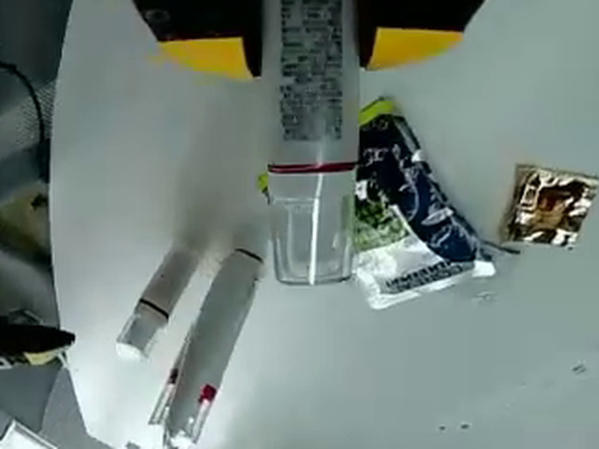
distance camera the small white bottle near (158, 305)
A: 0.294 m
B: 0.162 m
A
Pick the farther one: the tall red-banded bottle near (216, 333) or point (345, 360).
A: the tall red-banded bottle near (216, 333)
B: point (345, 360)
B
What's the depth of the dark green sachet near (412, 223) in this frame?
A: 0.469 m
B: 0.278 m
B
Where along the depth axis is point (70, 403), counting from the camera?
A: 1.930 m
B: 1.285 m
A
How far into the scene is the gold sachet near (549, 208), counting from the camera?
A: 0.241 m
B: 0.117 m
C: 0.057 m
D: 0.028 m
A
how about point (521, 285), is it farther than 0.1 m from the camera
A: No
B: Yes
B
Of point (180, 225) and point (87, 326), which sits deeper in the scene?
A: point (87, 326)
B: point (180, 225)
A
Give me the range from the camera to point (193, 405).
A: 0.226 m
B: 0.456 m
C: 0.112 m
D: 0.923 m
A
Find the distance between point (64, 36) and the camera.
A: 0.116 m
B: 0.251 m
B
